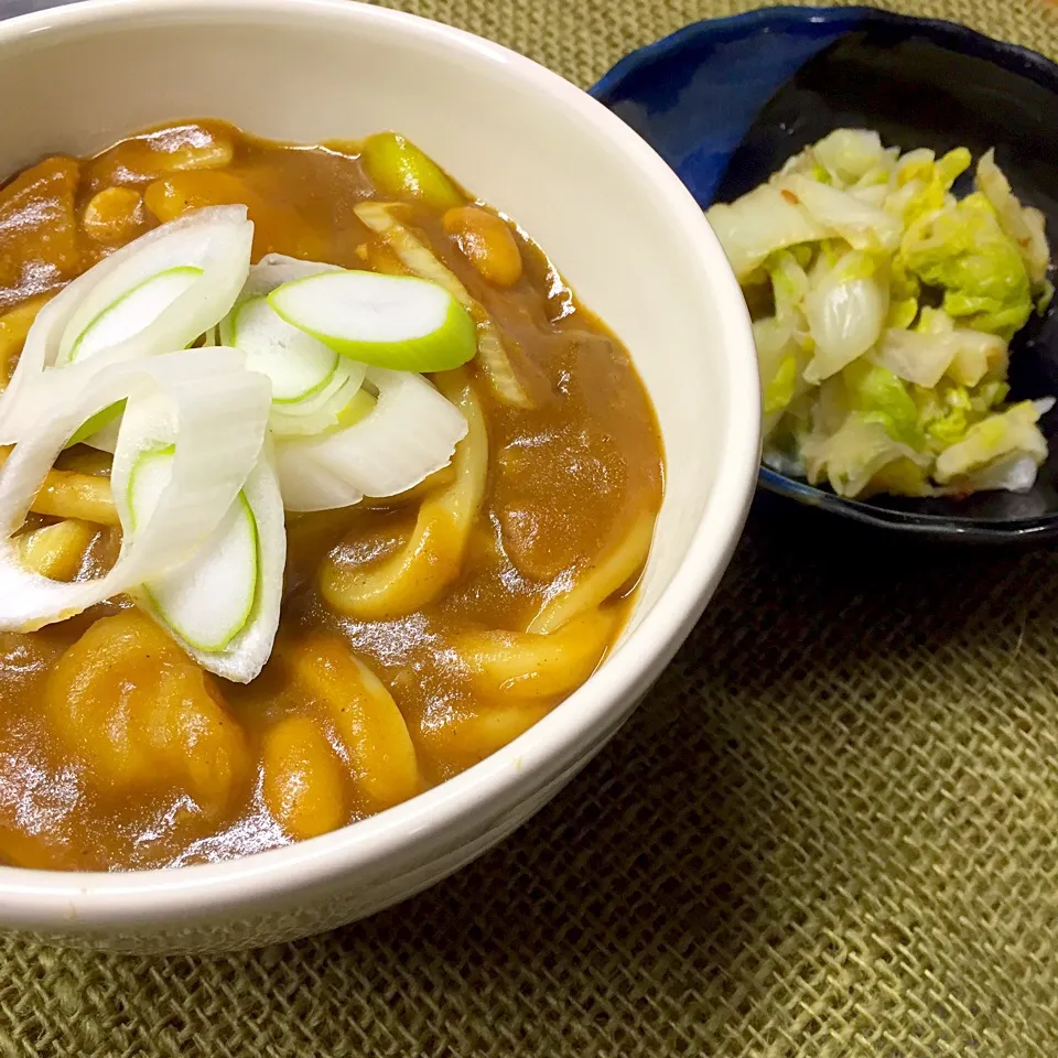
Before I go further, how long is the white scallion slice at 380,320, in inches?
1.3
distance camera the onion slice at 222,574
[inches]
10.7
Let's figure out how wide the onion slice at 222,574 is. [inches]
0.9
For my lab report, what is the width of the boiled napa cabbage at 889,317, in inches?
2.7
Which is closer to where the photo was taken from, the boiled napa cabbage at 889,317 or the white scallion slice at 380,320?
white scallion slice
